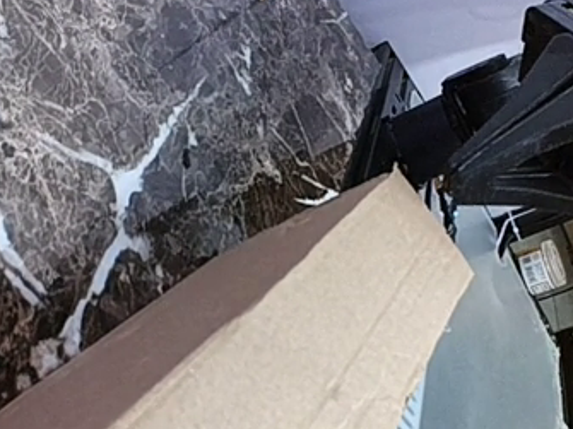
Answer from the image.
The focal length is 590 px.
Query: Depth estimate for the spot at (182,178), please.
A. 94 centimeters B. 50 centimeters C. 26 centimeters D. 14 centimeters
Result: C
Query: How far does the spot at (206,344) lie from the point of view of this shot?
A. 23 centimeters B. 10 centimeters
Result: B
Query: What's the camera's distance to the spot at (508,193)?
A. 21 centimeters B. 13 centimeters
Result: A
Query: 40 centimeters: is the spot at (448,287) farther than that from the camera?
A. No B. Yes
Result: A
